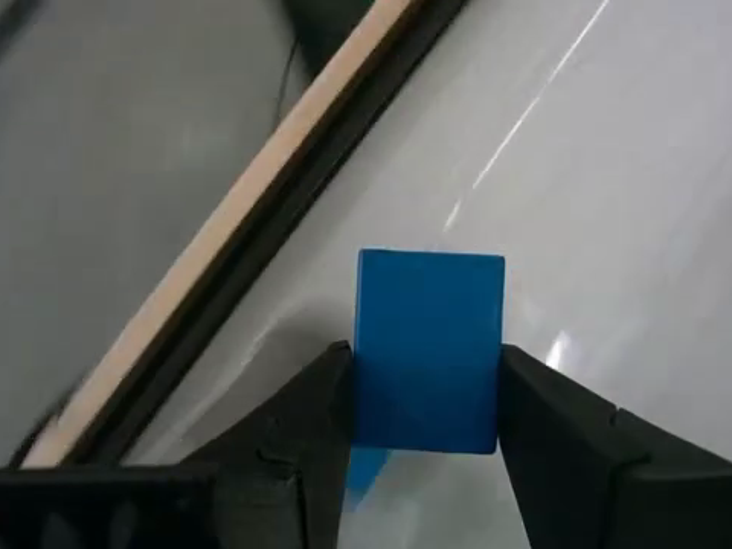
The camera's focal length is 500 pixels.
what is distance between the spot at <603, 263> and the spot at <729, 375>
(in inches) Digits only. 3.3
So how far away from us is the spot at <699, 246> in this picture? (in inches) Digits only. 9.9
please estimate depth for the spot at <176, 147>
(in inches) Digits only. 11.1
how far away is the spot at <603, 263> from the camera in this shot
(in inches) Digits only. 10.0
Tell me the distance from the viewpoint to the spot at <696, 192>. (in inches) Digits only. 10.0
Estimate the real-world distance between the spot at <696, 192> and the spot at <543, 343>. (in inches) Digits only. 4.5
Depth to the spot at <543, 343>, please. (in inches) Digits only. 10.0
